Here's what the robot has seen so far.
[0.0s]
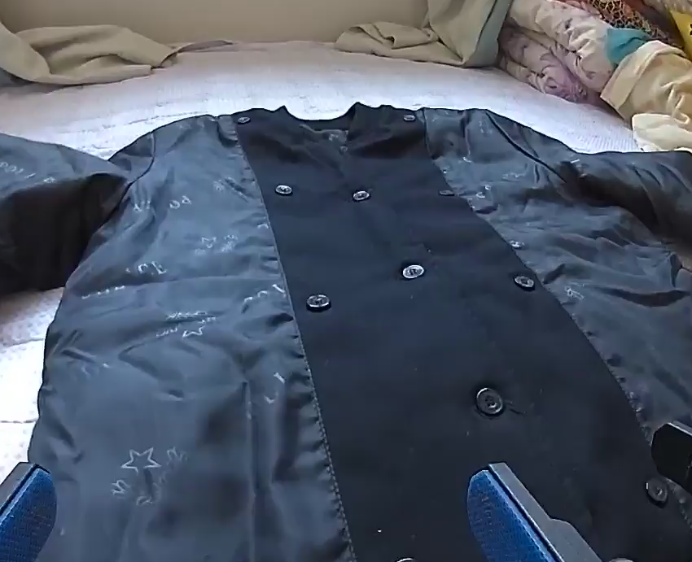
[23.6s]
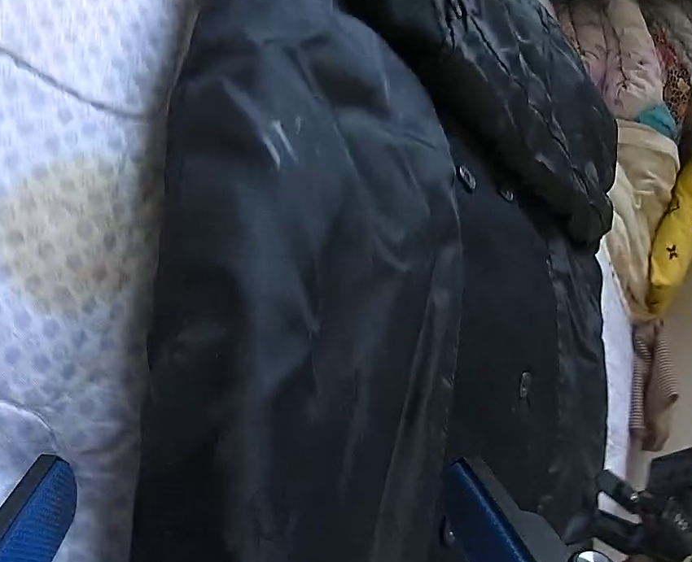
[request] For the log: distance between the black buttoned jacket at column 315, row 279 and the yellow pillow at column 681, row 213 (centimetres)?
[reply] Just about 99.6 centimetres.
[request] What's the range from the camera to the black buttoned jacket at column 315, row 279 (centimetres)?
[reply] 13.3 centimetres.
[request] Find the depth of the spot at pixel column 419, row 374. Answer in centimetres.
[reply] Depth: 18.4 centimetres.
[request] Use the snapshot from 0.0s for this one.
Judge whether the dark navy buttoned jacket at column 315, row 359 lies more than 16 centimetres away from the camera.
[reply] Yep
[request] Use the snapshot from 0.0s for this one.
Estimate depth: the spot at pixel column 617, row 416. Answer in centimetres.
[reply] Around 23.4 centimetres.
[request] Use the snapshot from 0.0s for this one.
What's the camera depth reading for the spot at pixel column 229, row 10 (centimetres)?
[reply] 97.5 centimetres or so.
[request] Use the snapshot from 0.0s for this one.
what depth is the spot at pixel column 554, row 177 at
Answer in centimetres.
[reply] Roughly 44.6 centimetres from the viewpoint.
